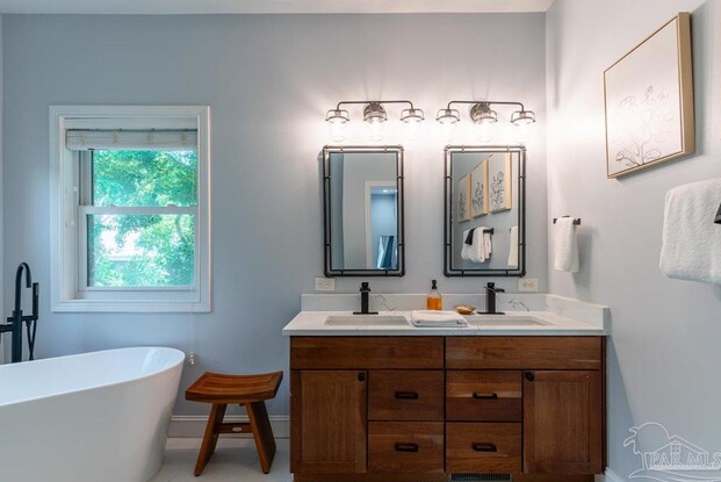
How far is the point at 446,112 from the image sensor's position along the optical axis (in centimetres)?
226

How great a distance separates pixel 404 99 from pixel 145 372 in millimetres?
2347

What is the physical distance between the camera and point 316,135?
2387mm

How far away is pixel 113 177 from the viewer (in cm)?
261

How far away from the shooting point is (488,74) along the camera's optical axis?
2383 mm

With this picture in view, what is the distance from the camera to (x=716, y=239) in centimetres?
111

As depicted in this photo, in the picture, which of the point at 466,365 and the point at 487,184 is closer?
the point at 466,365

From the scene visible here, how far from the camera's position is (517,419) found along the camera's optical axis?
1.78 meters

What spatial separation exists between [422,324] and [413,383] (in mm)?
286

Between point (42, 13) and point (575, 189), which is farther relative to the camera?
point (42, 13)

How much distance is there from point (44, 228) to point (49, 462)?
1.52 metres

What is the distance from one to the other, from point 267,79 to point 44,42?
1467 mm

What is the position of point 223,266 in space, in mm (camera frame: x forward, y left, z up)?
(2396, 881, -165)

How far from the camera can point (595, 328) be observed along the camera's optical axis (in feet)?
5.90

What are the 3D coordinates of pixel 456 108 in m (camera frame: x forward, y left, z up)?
(2.38, -0.62, 0.85)

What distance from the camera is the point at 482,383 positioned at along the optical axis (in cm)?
179

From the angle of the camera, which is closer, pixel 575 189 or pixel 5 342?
pixel 575 189

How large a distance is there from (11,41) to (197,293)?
2034 millimetres

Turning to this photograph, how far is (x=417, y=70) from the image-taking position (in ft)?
7.85

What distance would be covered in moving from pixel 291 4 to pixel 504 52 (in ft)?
4.53

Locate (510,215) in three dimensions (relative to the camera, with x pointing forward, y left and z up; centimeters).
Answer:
(236, -96, 16)
